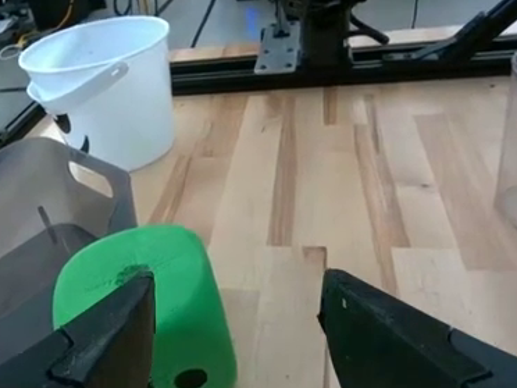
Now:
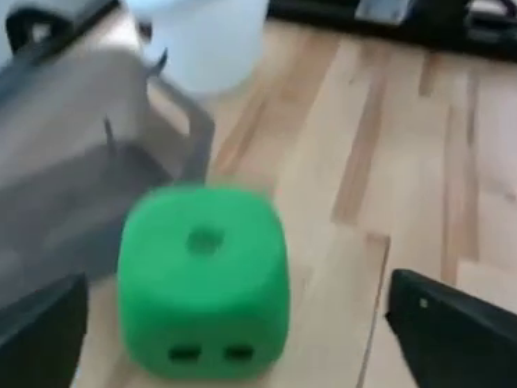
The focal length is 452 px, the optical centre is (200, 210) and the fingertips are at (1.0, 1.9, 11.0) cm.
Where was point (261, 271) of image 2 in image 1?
[187, 289]
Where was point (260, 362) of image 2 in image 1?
out of view
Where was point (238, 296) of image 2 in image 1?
[166, 320]
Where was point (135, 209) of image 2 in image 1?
[62, 265]
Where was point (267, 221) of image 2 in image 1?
[187, 245]
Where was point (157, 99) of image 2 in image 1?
[80, 172]
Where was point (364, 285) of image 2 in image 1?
[310, 295]
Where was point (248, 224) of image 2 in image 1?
[169, 251]
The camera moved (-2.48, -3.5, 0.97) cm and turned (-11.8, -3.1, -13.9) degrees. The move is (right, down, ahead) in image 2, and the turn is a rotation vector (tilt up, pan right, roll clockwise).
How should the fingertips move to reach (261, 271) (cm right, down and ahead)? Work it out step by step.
In image 1: (187, 289)
Lens distortion: small
With the camera's turn undone = (187, 289) rotated by (11.8, 3.1, 13.9) degrees = (204, 194)
Shift in y = 194 - 271 = -77 px
Pixels from centre = 194 - 210 = -16 px
Depth = (focal length × move down - pixels from centre × move ahead) / shift = (452 × (-3.5) - (-16) × 0.97) / (-77) = (-1582 - (-15.52)) / (-77) = -1566.48 / (-77) = 20.3 cm
Right of the camera = (x - centre x) × depth / focal length = (261 - 200) × 20.3 / 452 = 2.7 cm
Down from the camera = (y - centre y) × depth / focal length = (271 - 210) × 20.3 / 452 = 2.7 cm
From the fingertips = (right, down, depth) - fingertips = (2.7, 2.7, 20.3) - (1.0, 1.9, 11.0) = (1.7, 0.8, 9.3) cm
Would the fingertips close on that exact spot? no
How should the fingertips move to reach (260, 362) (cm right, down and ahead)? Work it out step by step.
In image 1: out of view, so can't triangulate
Depth ≈ 22.6 cm
Right of the camera = (x - centre x) × depth / focal length = (260 - 200) × 22.6 / 452 = 3.0 cm
Down from the camera = (y - centre y) × depth / focal length = (362 - 210) × 22.6 / 452 = 7.6 cm
From the fingertips = (right, down, depth) - fingertips = (3.0, 7.6, 22.6) - (1.0, 1.9, 11.0) = (2.0, 5.7, 11.6) cm
Would the fingertips close on that exact spot? no
